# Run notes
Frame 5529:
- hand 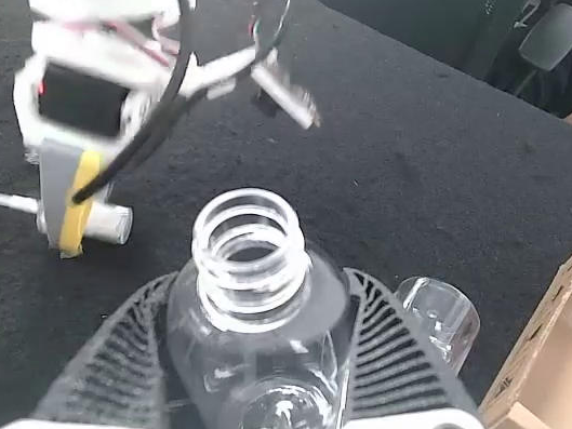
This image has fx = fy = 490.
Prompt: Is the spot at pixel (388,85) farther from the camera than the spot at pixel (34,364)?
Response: Yes

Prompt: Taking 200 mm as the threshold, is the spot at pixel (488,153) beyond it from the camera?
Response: Yes

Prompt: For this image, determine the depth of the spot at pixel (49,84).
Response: 173 mm

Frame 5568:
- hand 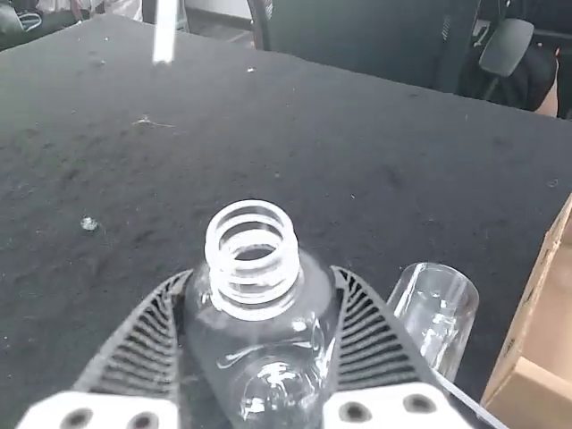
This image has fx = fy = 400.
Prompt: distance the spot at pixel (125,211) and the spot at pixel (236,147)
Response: 103 mm

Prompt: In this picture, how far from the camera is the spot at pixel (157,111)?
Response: 384 mm

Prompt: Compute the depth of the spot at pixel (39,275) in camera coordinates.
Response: 261 mm

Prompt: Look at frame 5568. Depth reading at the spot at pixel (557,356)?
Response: 207 mm

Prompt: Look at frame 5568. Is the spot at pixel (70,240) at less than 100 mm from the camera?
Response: No

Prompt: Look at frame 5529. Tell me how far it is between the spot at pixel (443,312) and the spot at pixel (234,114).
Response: 181 mm

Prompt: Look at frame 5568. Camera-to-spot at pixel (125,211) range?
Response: 295 mm

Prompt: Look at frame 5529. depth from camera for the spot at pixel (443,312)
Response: 224 mm

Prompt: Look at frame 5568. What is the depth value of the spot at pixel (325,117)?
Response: 362 mm

